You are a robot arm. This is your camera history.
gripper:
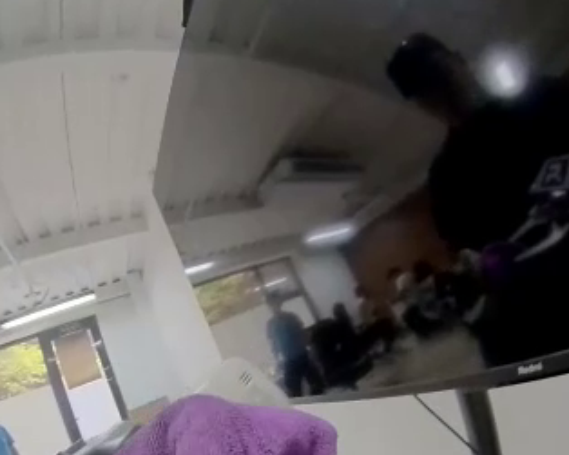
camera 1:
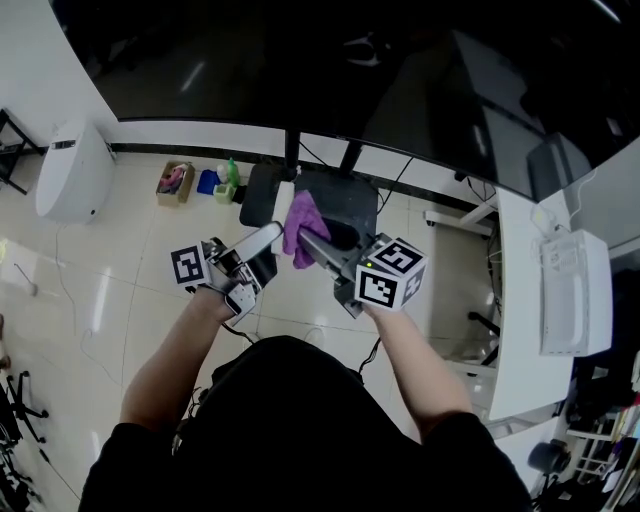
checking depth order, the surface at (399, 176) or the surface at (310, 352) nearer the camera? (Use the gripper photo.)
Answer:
Out of the surface at (399, 176) and the surface at (310, 352), closest to the camera is the surface at (399, 176).
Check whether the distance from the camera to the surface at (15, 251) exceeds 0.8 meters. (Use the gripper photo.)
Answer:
yes
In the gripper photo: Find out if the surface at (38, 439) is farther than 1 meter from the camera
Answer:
yes
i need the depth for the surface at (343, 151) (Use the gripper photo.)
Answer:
The camera is separated from the surface at (343, 151) by 0.305 meters.
